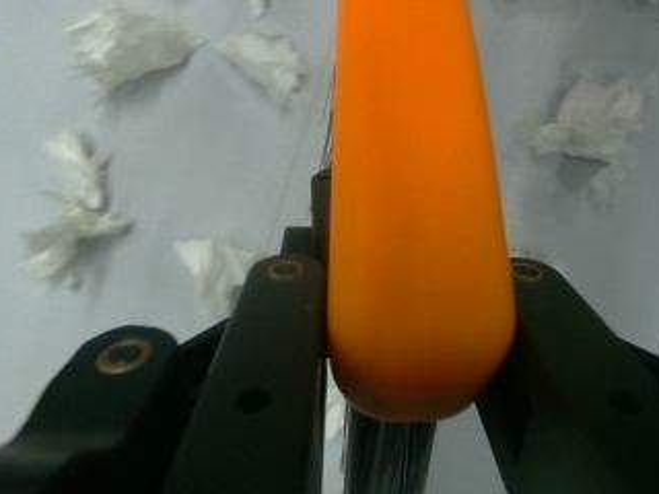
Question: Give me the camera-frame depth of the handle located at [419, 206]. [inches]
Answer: Roughly 2.8 in.

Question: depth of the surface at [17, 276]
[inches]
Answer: Approximately 8.1 in.

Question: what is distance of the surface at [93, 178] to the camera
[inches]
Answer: Its depth is about 8.1 in.

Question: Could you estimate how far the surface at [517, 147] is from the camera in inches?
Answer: Somewhere near 7.5 in.

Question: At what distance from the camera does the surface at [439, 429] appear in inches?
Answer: Roughly 7.2 in from the viewpoint.

